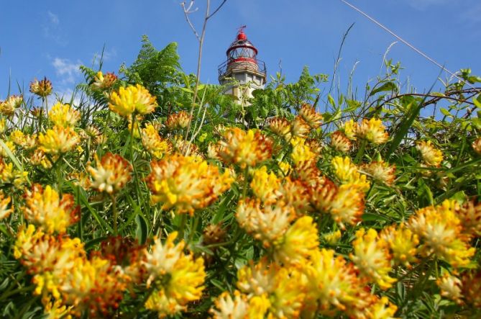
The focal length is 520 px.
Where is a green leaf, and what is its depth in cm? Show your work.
Pixel: (141, 229)
Edge pixels: (139, 214), (142, 244)
Span in the image = √((142 - 139)² + (244 - 214)²) = 30 px
Actual span ≈ 1.6 cm
Distance from the camera = focal length × actual span / span in the image = 520 × 1.6 / 30 = 27.7 cm
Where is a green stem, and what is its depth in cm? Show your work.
Pixel: (114, 214)
Edge pixels: (113, 195), (116, 235)
Span in the image = √((116 - 113)² + (235 - 195)²) = 40 px
Actual span ≈ 2.1 cm
Distance from the camera = focal length × actual span / span in the image = 520 × 2.1 / 40 = 27.3 cm
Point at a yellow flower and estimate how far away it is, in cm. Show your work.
Pixel: (186, 183)
Edge pixels: (147, 181), (229, 185)
Span in the image = √((229 - 147)² + (185 - 181)²) = 82 px
Actual span ≈ 3.9 cm
Distance from the camera = focal length × actual span / span in the image = 520 × 3.9 / 82 = 24.7 cm
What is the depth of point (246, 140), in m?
0.290
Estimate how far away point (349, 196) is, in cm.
26.1
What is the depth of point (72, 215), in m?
0.260
